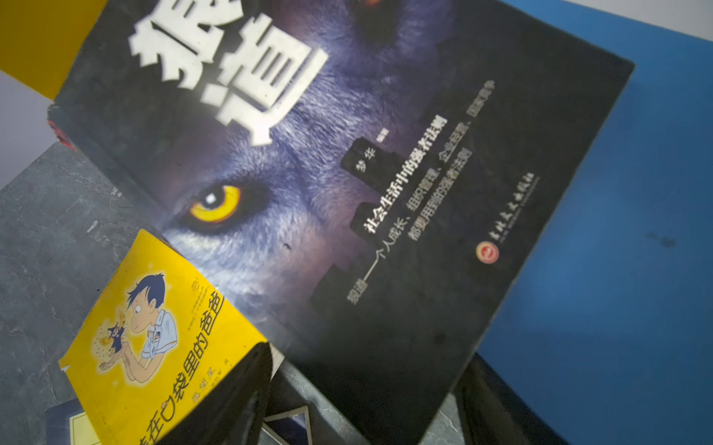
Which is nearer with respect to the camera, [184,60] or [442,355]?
[442,355]

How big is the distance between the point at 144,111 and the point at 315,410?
24.4cm

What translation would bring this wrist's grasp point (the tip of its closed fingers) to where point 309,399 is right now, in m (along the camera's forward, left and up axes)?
(0.134, 0.046, -0.109)

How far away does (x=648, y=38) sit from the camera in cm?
12.8

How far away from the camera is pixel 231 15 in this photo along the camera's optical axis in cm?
11.4

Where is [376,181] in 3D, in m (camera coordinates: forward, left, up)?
(0.090, -0.006, 0.011)

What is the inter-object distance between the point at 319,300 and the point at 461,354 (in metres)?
0.05

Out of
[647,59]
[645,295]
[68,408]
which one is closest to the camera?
[645,295]

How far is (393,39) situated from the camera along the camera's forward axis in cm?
10.1

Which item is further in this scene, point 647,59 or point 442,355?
point 647,59

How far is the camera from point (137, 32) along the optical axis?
0.12 meters

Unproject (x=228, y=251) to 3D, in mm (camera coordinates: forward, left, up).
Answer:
(94, 50, -13)

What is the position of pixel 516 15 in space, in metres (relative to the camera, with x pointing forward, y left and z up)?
(0.096, -0.060, 0.072)

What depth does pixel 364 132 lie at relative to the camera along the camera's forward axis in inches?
3.72

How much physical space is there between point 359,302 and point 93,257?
39.1 centimetres

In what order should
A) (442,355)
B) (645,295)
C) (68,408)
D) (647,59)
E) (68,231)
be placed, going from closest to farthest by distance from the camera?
(442,355)
(645,295)
(647,59)
(68,408)
(68,231)

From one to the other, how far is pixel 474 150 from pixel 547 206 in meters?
0.03

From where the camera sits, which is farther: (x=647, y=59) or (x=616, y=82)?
(x=647, y=59)

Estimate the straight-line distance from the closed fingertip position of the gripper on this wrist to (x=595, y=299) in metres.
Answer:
0.10

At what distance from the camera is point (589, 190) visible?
0.11 metres

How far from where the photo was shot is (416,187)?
0.285 ft

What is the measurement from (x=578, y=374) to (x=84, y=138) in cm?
22.8

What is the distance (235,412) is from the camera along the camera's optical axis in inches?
2.71

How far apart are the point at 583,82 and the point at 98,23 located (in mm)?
216

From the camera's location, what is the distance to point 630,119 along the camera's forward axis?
11.7 cm

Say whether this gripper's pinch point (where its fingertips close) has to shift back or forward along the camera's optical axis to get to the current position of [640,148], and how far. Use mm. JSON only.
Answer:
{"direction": "forward", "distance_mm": 19}

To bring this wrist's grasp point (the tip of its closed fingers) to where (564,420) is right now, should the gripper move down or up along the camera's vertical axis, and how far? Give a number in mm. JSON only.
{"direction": "down", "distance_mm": 19}
